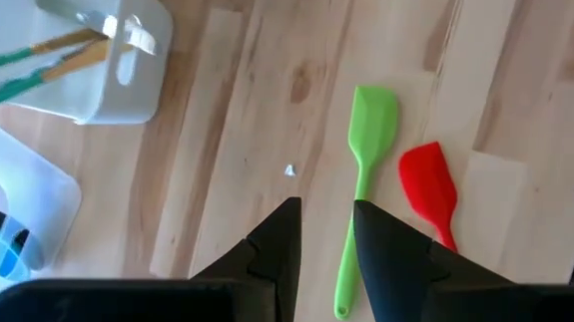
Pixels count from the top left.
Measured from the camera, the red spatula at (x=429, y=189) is 266 millimeters away.
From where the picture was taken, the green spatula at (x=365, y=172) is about 280 millimeters away.
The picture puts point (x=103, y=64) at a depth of 346 millimeters.
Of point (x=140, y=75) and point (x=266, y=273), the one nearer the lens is point (x=266, y=273).
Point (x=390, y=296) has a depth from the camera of 71 millimeters.
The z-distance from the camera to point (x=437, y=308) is 52 millimeters.
